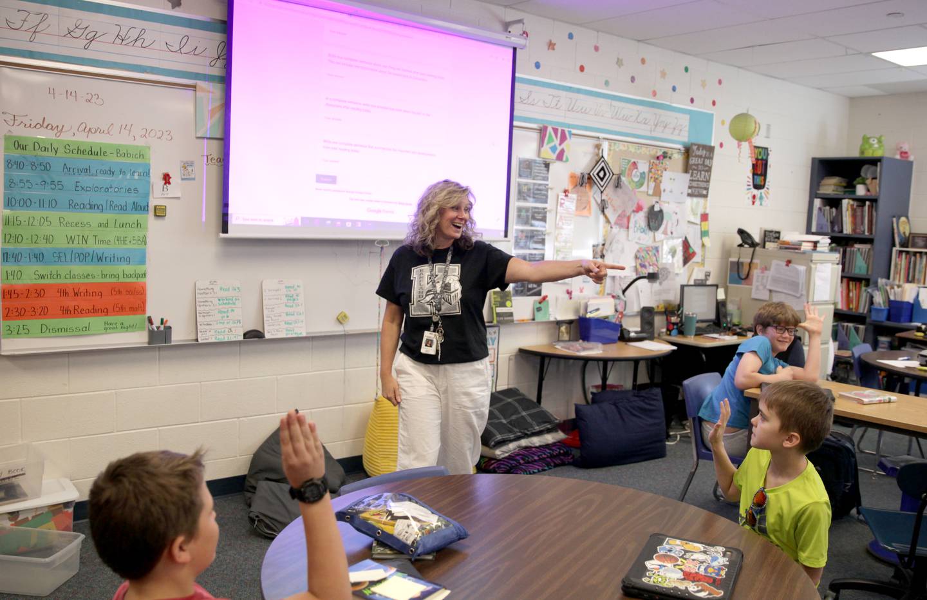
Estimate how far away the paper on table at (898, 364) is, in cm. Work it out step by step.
Edges: (878, 362), (919, 363)
Actual size ≈ 23.7 cm
Size in pixels = √((919 − 878)² + (363 − 362)²) = 41 px
Focal length ≈ 750 px
Distance = focal length × actual size ÷ size in pixels = 750 × 23.7 ÷ 41 = 433.5 cm
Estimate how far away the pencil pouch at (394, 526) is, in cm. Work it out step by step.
Edges: (335, 514), (467, 536)
Actual size ≈ 29.6 cm
Size in pixels = √((467 − 335)² + (536 − 514)²) = 134 px
Distance = focal length × actual size ÷ size in pixels = 750 × 29.6 ÷ 134 = 165.7 cm
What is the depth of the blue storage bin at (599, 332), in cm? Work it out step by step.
Edges: (578, 326), (620, 332)
Actual size ≈ 29.1 cm
Size in pixels = √((620 − 578)² + (332 − 326)²) = 42 px
Distance = focal length × actual size ÷ size in pixels = 750 × 29.1 ÷ 42 = 519.6 cm
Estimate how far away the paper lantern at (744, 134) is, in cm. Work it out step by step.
Edges: (751, 114), (751, 156)
Actual size ≈ 31.9 cm
Size in pixels = 156 − 114 = 42 px
Distance = focal length × actual size ÷ size in pixels = 750 × 31.9 ÷ 42 = 569.6 cm
